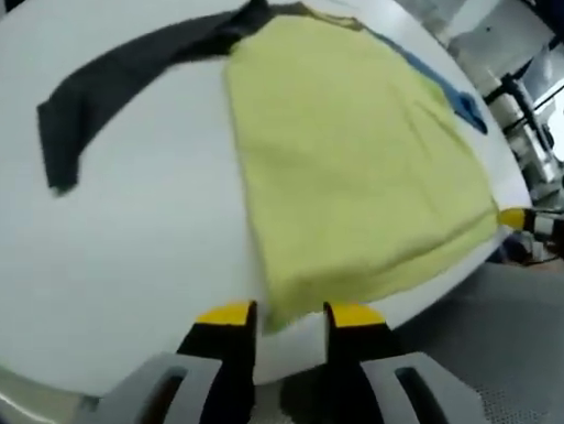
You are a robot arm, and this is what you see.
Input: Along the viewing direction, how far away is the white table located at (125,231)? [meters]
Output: Maybe 0.115 m.
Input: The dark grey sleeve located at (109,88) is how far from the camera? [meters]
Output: Somewhere near 0.136 m.
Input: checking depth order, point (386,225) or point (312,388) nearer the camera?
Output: That's point (312,388).
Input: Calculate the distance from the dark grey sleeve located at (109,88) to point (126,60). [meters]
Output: Approximately 0.039 m.
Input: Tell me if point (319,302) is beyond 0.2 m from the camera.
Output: no
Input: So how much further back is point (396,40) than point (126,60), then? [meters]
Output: Roughly 0.204 m.
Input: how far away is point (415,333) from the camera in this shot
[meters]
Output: Approximately 0.146 m.
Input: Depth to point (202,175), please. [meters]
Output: About 0.141 m from the camera.
